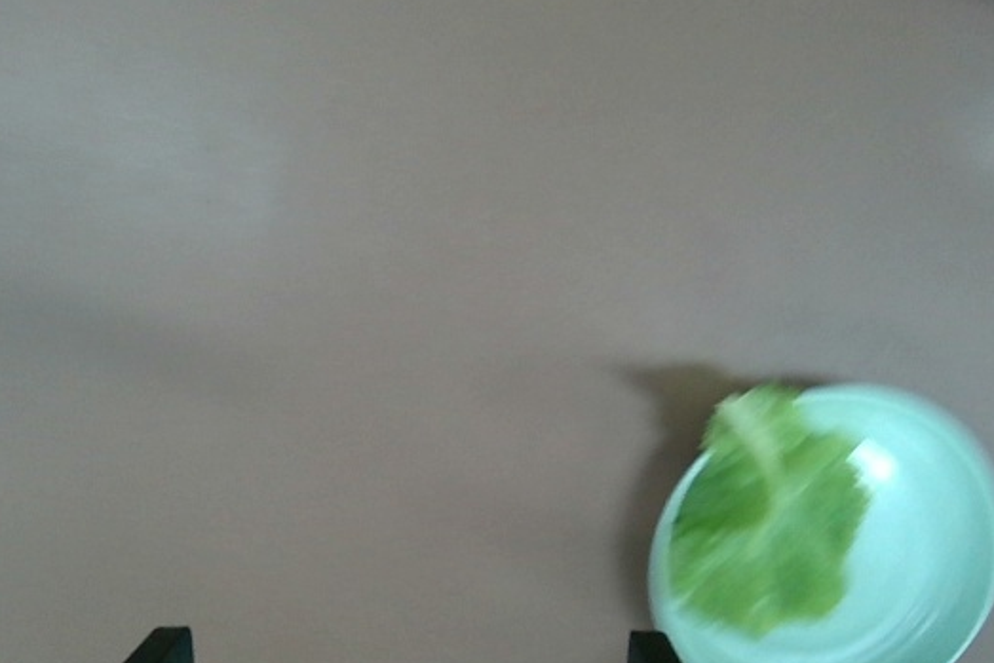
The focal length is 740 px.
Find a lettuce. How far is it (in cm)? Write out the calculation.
Location: (774, 508)
Edges: (733, 628), (807, 420)
Apparent size = √((807 − 733)² + (628 − 420)²) = 221 px
True size ≈ 12.7 cm
Distance from the camera = focal length × true size / apparent size = 740 × 12.7 / 221 = 42.5 cm
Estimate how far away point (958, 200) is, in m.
0.41
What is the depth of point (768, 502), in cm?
40.2
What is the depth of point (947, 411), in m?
0.43
